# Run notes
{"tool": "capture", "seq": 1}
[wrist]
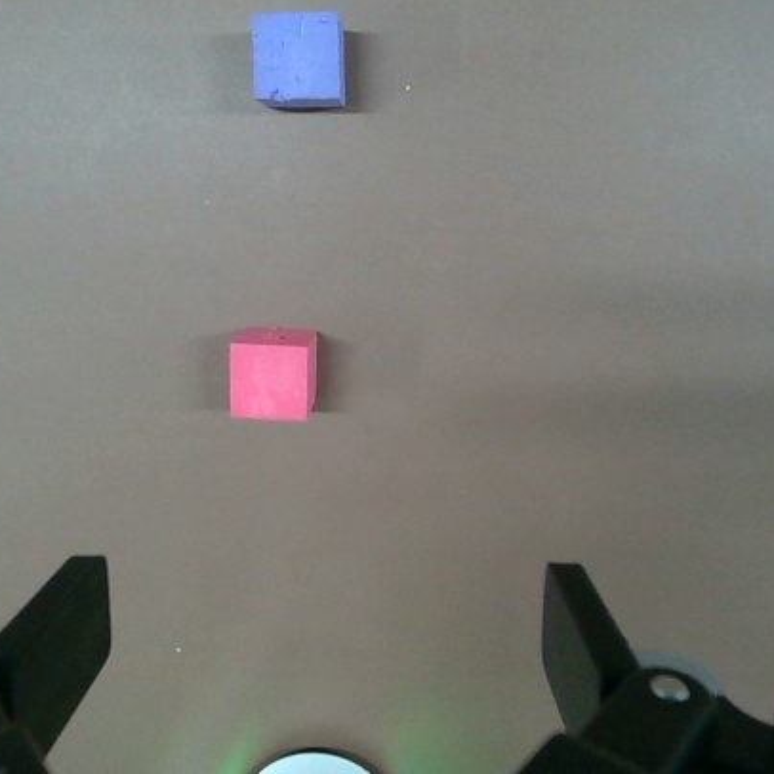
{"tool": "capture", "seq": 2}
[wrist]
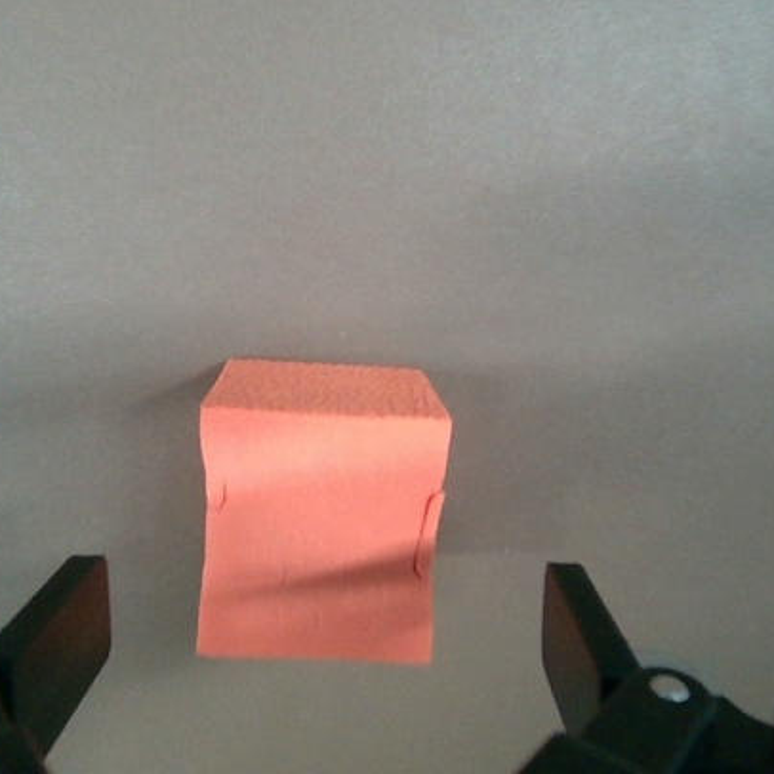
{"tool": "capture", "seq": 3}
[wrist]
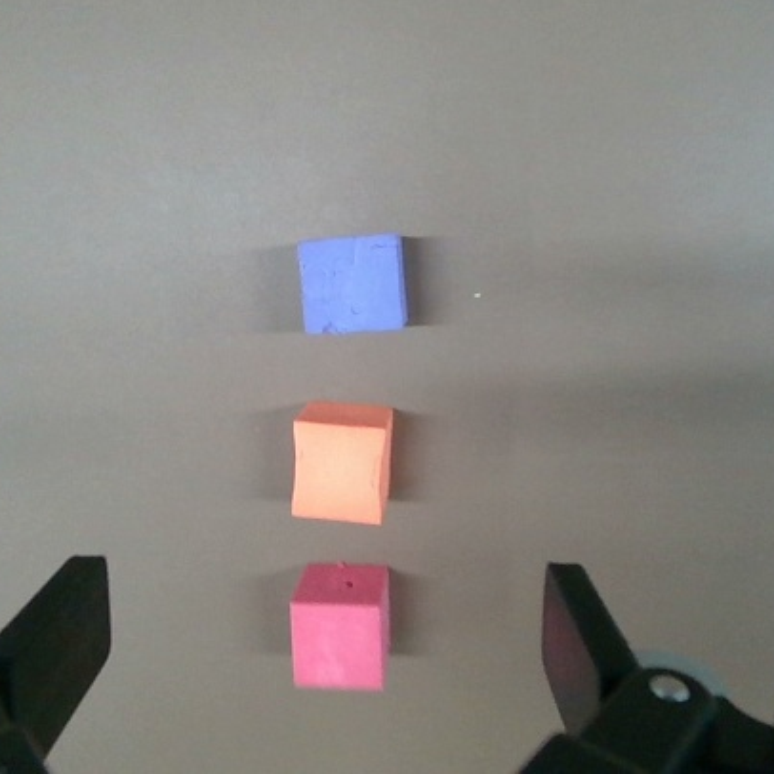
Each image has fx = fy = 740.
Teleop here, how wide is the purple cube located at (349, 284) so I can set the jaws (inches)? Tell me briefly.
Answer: I'd put it at 2.7 in.
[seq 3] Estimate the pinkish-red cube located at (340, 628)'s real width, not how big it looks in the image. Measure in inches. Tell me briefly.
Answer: 2.6 in, roughly.
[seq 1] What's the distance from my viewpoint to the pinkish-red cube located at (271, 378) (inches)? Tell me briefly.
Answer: It's 22.1 in away.
